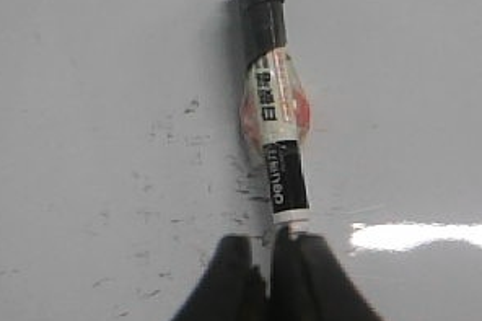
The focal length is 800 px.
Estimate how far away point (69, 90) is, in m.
0.35
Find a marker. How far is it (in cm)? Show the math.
Pixel: (272, 113)
Opposite edges: (244, 98), (301, 89)
Apparent size = √((301 - 244)² + (98 - 89)²) = 58 px
True size ≈ 2.4 cm
Depth = focal length · true size / apparent size = 800 · 2.4 / 58 = 33.1 cm
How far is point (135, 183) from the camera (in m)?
0.34
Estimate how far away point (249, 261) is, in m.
0.11
